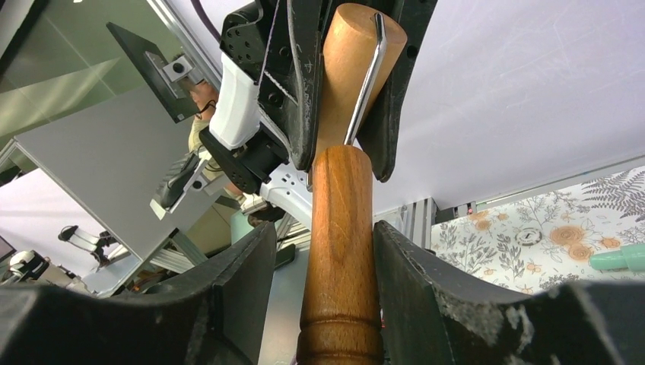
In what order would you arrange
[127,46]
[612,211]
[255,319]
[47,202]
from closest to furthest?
[255,319]
[612,211]
[127,46]
[47,202]

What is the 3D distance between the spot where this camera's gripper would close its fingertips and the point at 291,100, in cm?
8.5

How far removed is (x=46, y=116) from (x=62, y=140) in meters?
2.38

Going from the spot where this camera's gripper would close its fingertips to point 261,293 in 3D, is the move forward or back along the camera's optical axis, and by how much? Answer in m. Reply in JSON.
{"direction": "back", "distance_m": 0.033}

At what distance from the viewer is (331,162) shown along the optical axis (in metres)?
0.15

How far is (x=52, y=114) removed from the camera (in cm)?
360.4

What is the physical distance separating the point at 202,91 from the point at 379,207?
542mm

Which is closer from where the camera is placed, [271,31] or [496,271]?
[271,31]

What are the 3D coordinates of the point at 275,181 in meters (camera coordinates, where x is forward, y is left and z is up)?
(0.522, 0.079, 0.008)

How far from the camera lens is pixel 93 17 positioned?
108.33 inches

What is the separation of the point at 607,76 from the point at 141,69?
85.9cm

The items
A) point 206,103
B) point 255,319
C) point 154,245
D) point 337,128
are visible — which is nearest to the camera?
point 255,319

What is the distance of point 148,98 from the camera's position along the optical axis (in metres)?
2.34

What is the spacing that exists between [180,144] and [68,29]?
5.485ft

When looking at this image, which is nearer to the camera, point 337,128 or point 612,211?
point 337,128

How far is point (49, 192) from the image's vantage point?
2632 millimetres

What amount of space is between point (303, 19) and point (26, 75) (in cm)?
451.0

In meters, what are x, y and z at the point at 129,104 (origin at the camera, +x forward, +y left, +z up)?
(2.242, 1.347, 0.562)

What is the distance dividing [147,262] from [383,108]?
230.2 cm

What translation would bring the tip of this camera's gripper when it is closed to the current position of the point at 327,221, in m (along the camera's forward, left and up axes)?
(-0.016, -0.002, 0.004)

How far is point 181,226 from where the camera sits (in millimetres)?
2321

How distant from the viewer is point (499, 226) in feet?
2.00

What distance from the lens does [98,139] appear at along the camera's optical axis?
2051mm

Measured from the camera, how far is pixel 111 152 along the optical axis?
6.826 ft

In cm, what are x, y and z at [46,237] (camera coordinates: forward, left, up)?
(262.1, 225.4, -41.4)

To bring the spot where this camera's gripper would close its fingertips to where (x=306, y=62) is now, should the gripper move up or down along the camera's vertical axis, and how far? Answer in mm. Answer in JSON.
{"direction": "up", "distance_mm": 84}

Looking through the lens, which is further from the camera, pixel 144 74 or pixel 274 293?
pixel 274 293
